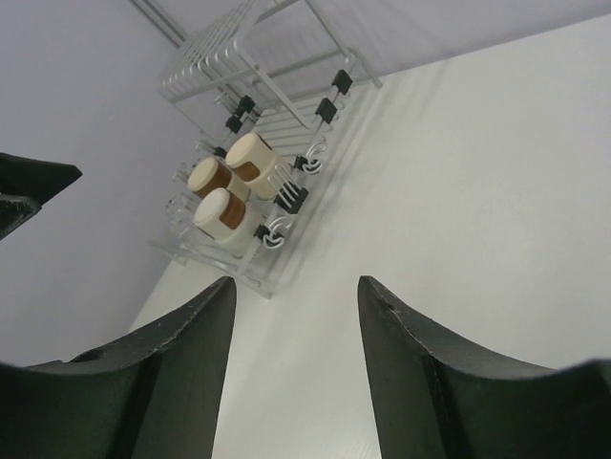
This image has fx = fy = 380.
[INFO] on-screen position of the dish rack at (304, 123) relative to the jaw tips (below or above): above
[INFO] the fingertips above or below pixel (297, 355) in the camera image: above
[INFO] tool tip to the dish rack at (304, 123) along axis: 40 cm
